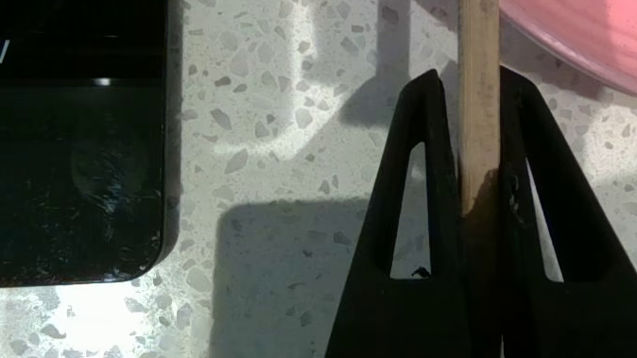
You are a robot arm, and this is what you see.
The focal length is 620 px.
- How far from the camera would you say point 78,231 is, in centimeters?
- approximately 12.5 centimeters
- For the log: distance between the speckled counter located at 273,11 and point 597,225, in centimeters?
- approximately 8.0 centimeters
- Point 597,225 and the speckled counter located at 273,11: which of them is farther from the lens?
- the speckled counter located at 273,11
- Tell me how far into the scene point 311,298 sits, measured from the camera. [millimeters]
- approximately 130 millimeters
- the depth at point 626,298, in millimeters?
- approximately 77 millimeters
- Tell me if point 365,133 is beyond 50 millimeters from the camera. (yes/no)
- yes
